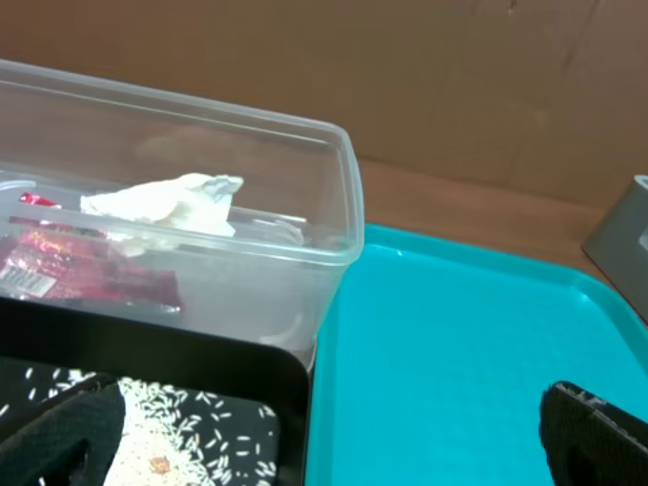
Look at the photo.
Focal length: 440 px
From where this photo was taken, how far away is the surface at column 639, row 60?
Roughly 53.9 centimetres
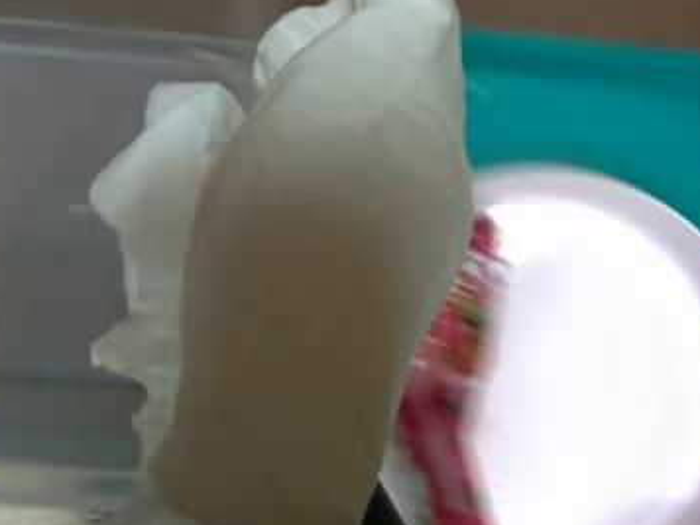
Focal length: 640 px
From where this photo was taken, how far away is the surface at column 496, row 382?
Roughly 28.2 centimetres
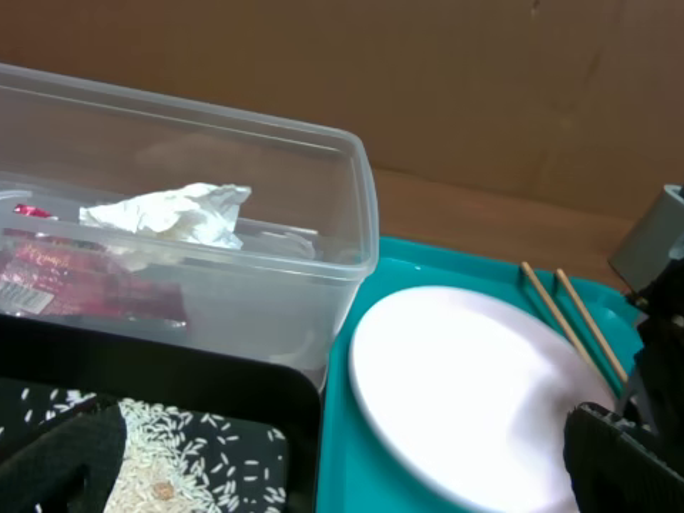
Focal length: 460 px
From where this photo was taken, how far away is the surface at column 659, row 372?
Roughly 23.0 centimetres
